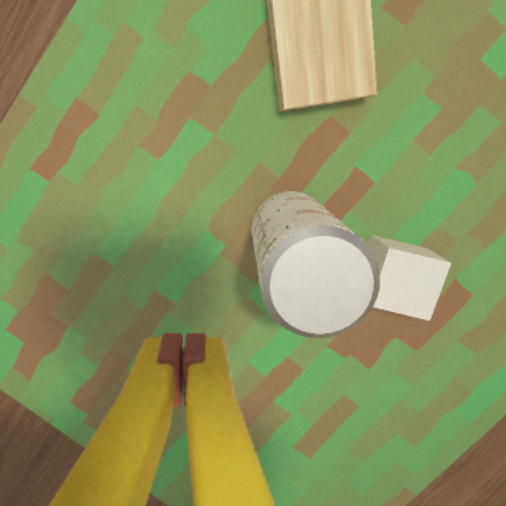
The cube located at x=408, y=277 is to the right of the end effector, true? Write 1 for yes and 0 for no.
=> 1
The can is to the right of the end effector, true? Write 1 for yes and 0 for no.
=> 1
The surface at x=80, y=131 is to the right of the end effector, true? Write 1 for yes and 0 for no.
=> 0
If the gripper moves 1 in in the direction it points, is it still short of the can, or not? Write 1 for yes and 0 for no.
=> 1
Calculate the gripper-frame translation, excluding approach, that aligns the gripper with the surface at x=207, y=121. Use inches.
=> right 0.1 in; up 2.2 in
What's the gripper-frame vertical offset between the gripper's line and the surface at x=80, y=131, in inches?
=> up 2.0 in
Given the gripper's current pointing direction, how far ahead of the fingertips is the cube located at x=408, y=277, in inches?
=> approximately 6.5 in
